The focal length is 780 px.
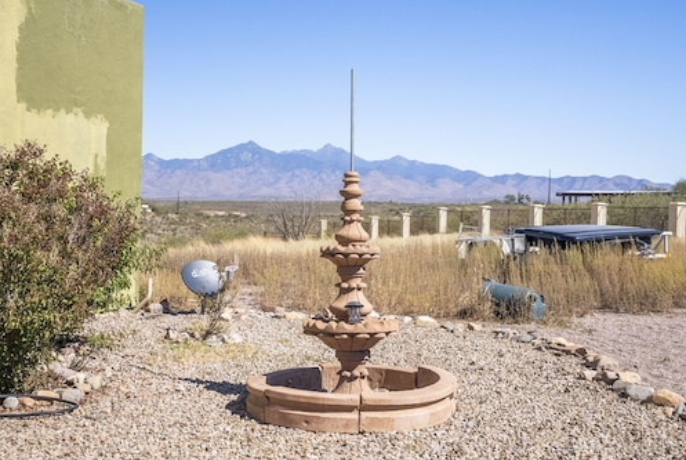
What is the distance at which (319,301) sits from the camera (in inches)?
502

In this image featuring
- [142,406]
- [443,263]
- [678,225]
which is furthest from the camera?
[678,225]

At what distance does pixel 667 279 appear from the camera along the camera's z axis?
46.3ft

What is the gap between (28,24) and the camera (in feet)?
32.1

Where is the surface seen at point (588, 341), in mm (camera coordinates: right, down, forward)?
(3337, 1519, 10598)

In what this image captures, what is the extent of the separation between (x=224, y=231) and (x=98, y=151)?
2026cm

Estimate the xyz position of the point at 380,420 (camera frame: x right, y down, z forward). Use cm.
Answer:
(27, 136, 556)

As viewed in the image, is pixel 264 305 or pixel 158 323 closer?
pixel 158 323

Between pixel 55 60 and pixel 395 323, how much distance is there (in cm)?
660

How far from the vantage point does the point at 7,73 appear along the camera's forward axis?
9514 mm

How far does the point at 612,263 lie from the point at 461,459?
33.9 ft

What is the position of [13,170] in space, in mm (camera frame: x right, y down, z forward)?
(-2846, -512, 6698)

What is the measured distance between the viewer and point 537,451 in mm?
5233

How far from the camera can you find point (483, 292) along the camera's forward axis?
492 inches

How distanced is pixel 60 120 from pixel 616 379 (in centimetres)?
746

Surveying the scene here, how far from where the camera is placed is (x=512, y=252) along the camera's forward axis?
53.4ft

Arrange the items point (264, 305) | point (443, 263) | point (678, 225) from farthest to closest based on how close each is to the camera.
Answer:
1. point (678, 225)
2. point (443, 263)
3. point (264, 305)

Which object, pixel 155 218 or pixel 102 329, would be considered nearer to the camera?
pixel 102 329

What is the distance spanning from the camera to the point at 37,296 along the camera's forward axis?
5826 mm

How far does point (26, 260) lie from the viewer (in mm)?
5796

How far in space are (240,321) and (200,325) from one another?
91 centimetres

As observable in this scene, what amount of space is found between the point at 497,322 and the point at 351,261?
660cm

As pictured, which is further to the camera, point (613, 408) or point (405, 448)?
point (613, 408)
